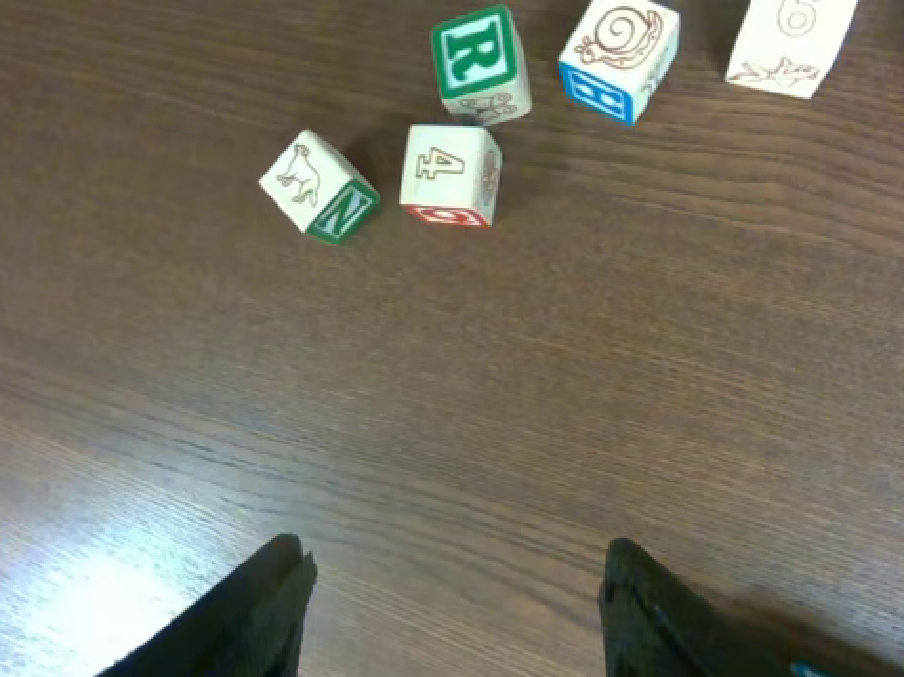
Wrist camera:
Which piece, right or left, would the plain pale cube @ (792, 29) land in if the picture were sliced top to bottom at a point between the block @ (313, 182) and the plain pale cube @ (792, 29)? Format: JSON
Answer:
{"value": "right"}
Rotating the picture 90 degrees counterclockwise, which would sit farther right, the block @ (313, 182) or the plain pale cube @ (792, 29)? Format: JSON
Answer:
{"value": "the block"}
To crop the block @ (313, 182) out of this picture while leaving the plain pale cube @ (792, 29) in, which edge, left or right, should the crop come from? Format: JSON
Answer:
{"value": "left"}
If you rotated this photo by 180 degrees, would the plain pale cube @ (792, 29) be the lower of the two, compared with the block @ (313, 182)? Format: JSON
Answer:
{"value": "yes"}
